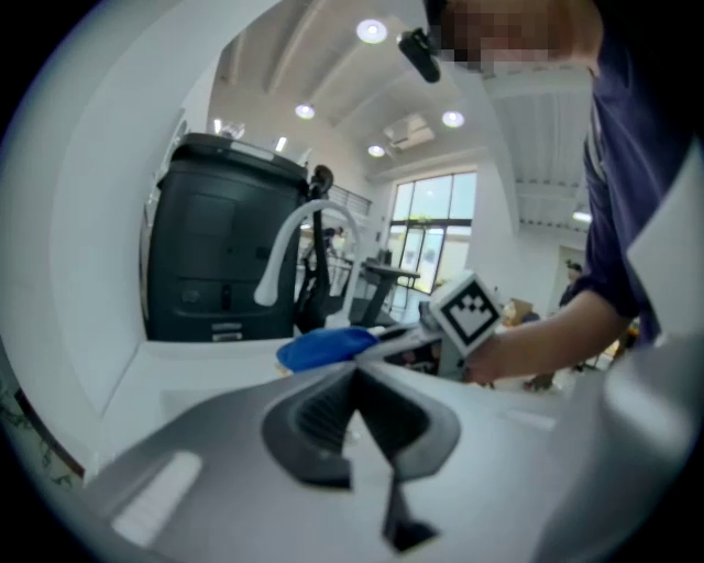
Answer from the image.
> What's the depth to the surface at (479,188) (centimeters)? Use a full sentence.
Seen from the camera, the surface at (479,188) lies at a depth of 364.7 cm.
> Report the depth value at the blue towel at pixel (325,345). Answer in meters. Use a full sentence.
The blue towel at pixel (325,345) has a depth from the camera of 0.194 m.
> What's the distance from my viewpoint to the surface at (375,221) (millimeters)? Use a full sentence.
In this image, the depth of the surface at (375,221) is roughly 6760 mm.
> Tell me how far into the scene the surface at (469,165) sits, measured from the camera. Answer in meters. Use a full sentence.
The z-distance from the camera to the surface at (469,165) is 3.796 m.
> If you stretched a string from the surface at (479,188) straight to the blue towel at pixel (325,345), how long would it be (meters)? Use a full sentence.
The estimated distance from the blue towel at pixel (325,345) to the surface at (479,188) is 5.674 m.
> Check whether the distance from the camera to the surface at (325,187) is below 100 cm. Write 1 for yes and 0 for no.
1
